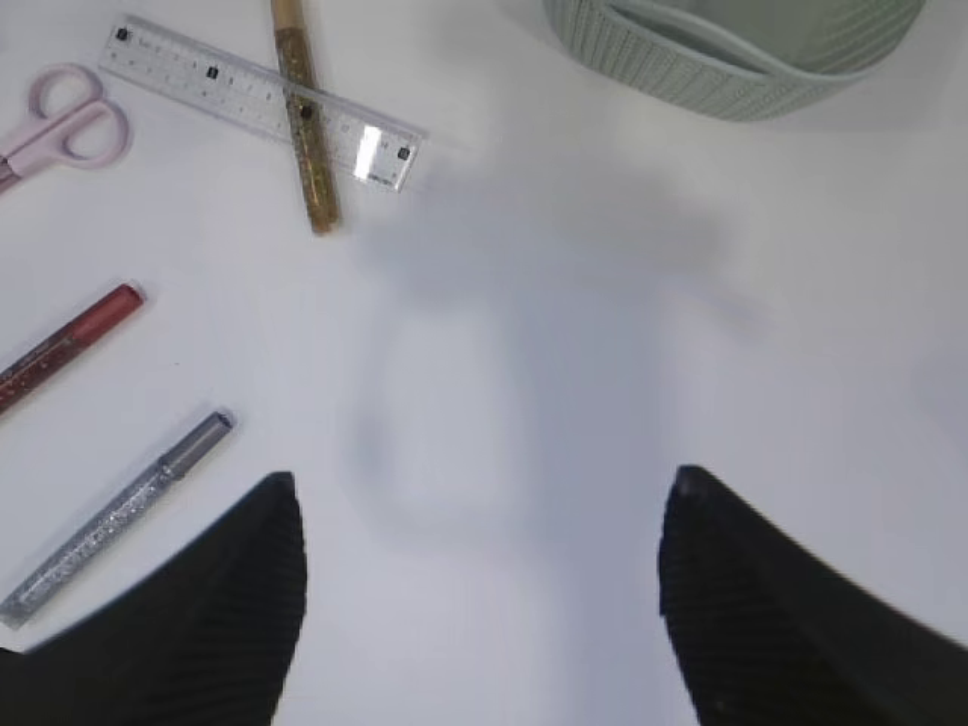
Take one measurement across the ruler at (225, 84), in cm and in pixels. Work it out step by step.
True size ≈ 15.8 cm
Edges: (110, 36), (412, 164)
Size in pixels = sqrt((412 - 110)^2 + (164 - 36)^2) = 328 px
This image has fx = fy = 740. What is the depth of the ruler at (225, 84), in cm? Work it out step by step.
Distance from the camera = focal length * true size / size in pixels = 740 * 15.8 / 328 = 35.6 cm
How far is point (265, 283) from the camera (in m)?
0.352
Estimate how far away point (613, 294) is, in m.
0.354
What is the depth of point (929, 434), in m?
0.352
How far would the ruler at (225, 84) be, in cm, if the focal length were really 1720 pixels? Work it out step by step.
Distance from the camera = focal length * true size / size in pixels = 1720 * 15.8 / 328 = 82.9 cm
